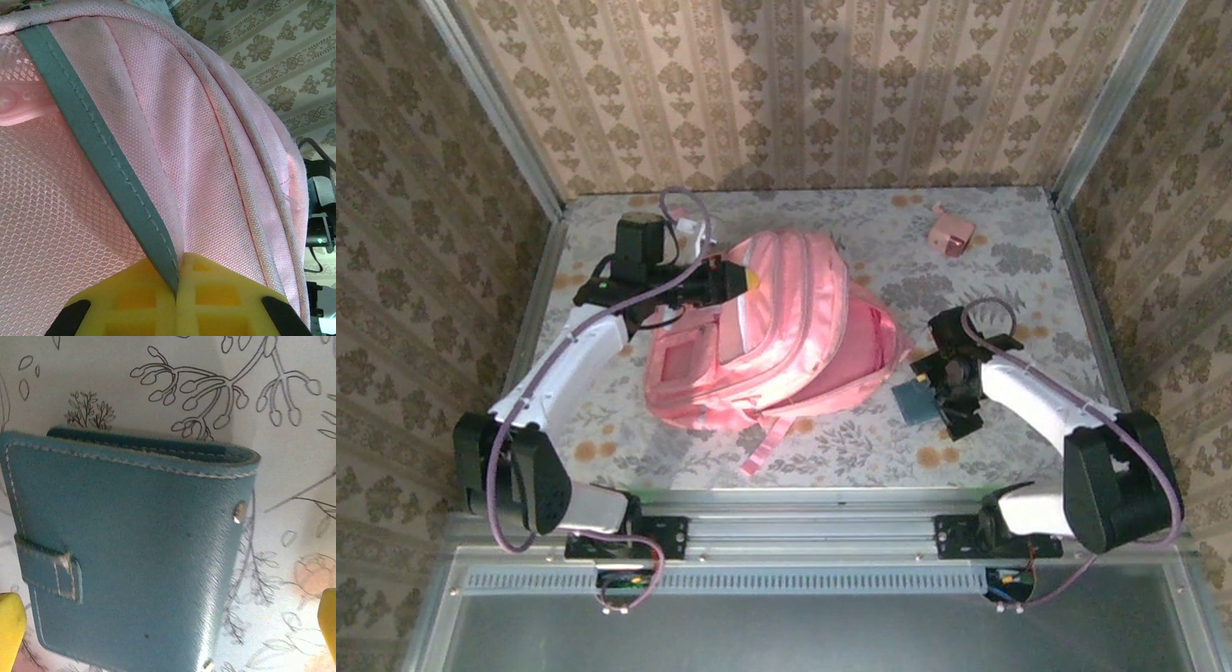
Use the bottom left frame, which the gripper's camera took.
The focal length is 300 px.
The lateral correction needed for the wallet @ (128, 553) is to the left.
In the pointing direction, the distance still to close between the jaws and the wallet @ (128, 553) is 1.0 centimeters.
